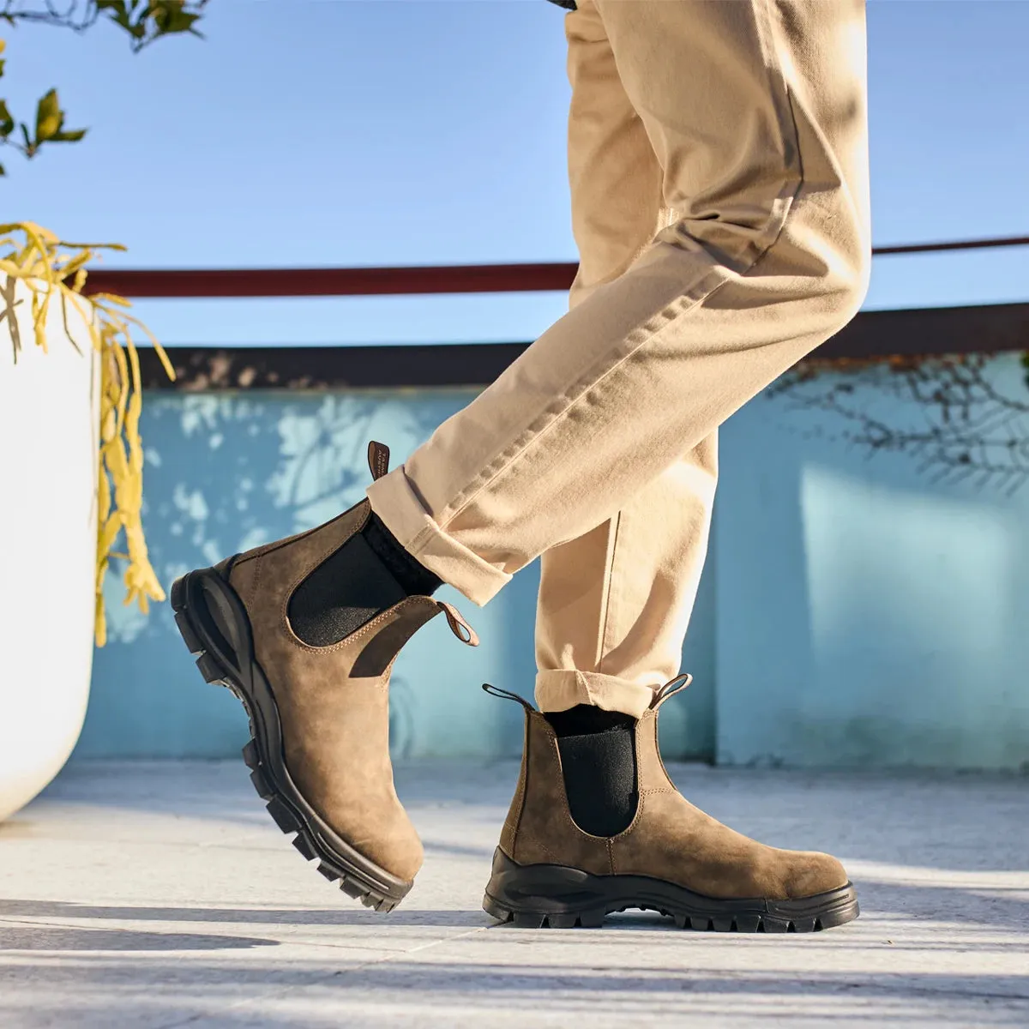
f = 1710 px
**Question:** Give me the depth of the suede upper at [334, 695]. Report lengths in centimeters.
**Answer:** It's 132.2 cm away.

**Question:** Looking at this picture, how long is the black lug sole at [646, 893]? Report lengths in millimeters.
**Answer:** Somewhere around 309 mm.

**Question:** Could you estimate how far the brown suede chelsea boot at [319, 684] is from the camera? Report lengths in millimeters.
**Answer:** Maybe 1320 mm.

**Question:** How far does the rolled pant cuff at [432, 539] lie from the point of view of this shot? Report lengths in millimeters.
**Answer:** 1262 mm or so.

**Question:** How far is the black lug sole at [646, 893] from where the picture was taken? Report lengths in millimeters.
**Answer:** Looks like 1435 mm.

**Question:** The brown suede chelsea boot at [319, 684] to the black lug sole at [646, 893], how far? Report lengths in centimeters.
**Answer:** Best guess: 34.2 cm.

